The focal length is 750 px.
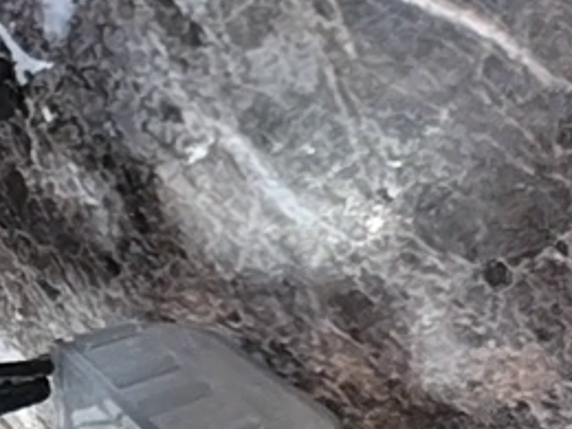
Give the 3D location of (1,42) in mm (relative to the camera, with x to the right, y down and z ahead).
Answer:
(-46, -27, 114)

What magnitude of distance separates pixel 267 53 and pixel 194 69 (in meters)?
0.011

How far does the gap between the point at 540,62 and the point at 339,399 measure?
0.053 metres

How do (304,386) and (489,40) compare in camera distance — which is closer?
(489,40)

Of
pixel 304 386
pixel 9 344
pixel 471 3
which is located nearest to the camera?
pixel 471 3

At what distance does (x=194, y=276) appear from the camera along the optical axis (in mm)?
109

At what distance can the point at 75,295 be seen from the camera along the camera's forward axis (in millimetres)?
123

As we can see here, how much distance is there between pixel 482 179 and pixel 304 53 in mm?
26

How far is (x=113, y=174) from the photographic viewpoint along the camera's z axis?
110mm

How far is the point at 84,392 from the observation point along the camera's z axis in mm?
95

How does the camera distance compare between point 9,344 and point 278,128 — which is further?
point 9,344

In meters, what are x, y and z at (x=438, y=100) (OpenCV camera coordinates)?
(0.017, -0.013, 0.084)

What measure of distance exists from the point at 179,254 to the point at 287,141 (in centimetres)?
2.6

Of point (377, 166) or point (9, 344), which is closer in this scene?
point (377, 166)

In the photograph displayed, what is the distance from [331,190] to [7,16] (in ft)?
0.195

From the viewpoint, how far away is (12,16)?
0.363 ft

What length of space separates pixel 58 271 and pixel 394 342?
5.9 cm

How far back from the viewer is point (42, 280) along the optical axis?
126mm

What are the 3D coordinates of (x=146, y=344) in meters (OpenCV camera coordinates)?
(-0.019, 0.018, 0.101)

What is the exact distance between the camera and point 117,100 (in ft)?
0.346

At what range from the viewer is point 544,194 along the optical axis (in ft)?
0.268

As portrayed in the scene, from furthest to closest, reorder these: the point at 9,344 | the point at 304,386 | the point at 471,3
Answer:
the point at 9,344 → the point at 304,386 → the point at 471,3

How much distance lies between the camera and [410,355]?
9.6cm
